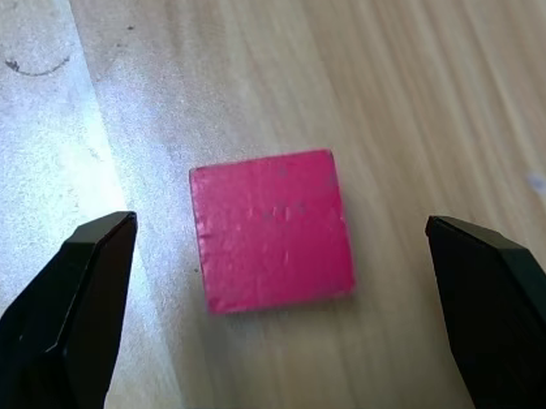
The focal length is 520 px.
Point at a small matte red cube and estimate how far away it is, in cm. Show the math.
Location: (274, 245)
Edges: (198, 242), (344, 221)
Span in pixels = √((344 - 198)² + (242 - 221)²) = 148 px
Physical span ≈ 3.9 cm
Depth = focal length × physical span / span in pixels = 520 × 3.9 / 148 = 13.7 cm
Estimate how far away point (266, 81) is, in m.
0.18
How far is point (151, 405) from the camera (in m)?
0.16
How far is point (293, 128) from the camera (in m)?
0.18
